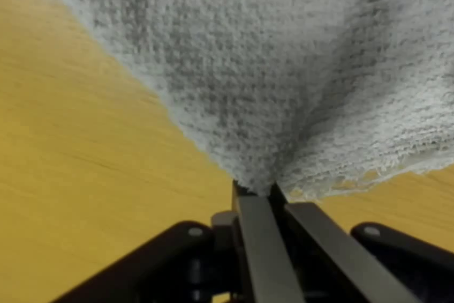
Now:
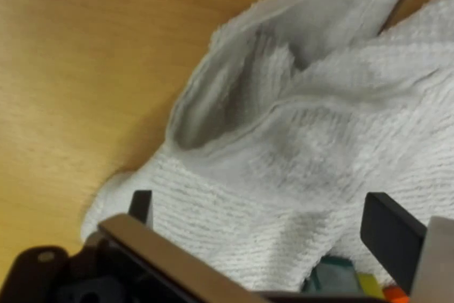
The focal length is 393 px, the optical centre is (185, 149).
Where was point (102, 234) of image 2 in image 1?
on the gripper
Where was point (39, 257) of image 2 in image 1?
on the gripper
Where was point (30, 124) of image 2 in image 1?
out of view
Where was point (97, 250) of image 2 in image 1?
on the gripper
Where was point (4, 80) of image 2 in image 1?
out of view
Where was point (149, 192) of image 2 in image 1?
on the gripper
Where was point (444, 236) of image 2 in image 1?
on the gripper
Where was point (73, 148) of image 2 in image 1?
out of view
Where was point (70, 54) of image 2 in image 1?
out of view
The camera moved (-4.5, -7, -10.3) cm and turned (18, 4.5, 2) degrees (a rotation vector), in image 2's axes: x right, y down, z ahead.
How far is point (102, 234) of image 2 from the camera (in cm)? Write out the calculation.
In image 1: it moves with the camera, so can't triangulate
Depth by eye ≈ 11.5 cm
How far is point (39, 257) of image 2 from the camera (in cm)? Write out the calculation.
In image 1: it moves with the camera, so can't triangulate
Depth by eye ≈ 10.2 cm
